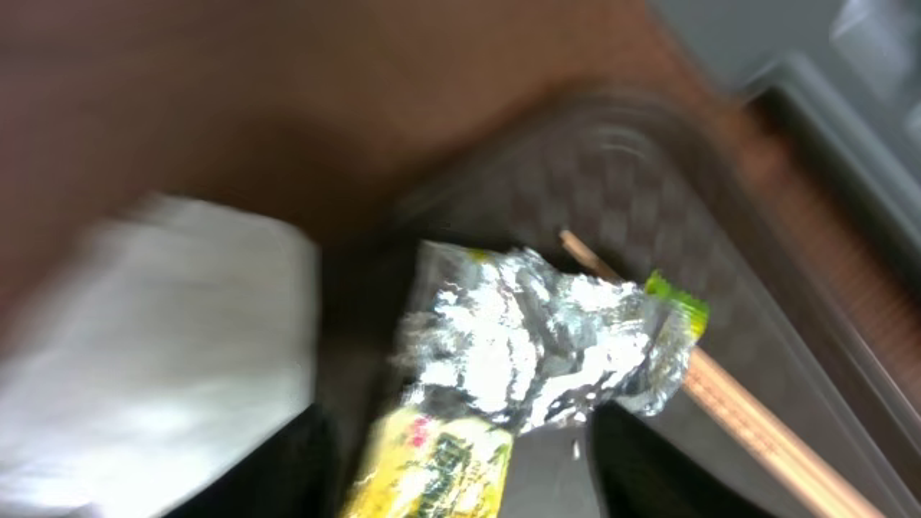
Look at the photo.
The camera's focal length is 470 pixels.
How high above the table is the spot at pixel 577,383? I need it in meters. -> around 0.028 metres
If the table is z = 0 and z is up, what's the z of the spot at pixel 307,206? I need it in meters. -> around 0.000 metres
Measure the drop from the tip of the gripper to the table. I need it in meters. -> around 0.087 metres
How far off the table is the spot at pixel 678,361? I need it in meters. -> around 0.030 metres
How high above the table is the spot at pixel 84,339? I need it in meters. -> around 0.040 metres
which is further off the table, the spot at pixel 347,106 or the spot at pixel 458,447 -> the spot at pixel 458,447
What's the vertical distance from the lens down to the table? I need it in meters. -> around 0.186 metres
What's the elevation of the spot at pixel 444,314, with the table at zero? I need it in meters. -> around 0.029 metres
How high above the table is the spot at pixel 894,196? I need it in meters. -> around 0.029 metres
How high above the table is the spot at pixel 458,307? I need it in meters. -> around 0.028 metres
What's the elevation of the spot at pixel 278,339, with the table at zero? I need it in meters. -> around 0.022 metres
